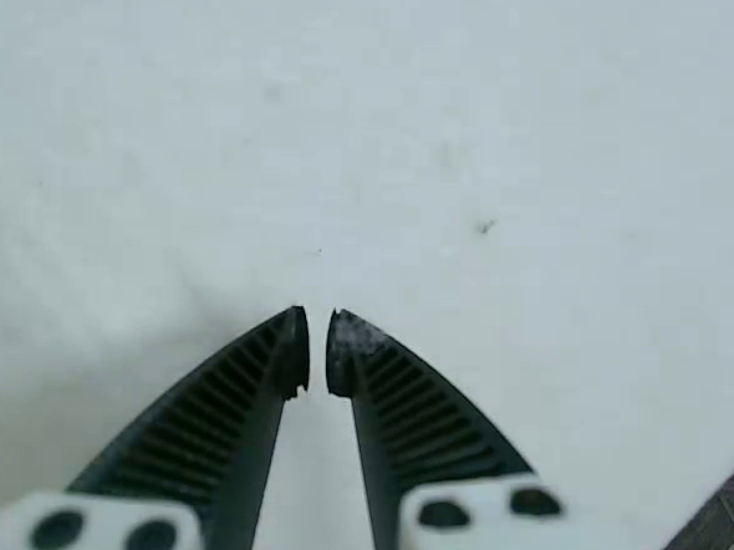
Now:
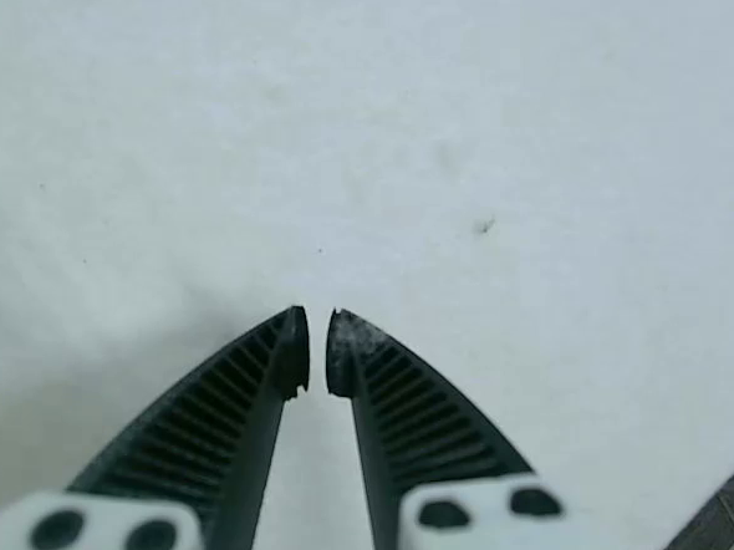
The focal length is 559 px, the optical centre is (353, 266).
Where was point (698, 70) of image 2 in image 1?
[700, 69]
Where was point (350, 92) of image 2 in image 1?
[349, 92]
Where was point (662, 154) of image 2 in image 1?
[663, 154]
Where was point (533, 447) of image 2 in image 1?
[531, 447]
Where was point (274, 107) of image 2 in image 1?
[273, 108]
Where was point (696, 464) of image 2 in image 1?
[695, 464]
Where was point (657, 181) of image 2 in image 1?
[658, 180]
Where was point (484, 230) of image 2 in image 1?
[484, 231]
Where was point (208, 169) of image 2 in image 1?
[207, 170]
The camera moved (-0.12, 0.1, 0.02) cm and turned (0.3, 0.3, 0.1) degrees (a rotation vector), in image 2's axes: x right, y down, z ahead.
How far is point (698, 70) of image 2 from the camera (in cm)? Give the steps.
Same point in image 1: (700, 69)
Lens distortion: small
Corrected for the turn = (700, 69) rotated by (-0.3, -0.3, -0.1) degrees = (695, 72)
Parallax in x = 695 - 698 = -3 px, too small to triangulate
Estimated depth: about 21.1 cm
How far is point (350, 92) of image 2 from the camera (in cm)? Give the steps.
Same point in image 1: (349, 92)
Lens distortion: small
Corrected for the turn = (349, 92) rotated by (-0.3, -0.3, -0.1) degrees = (346, 95)
Parallax in x = 346 - 350 = -4 px, too small to triangulate
Estimated depth: about 16.6 cm
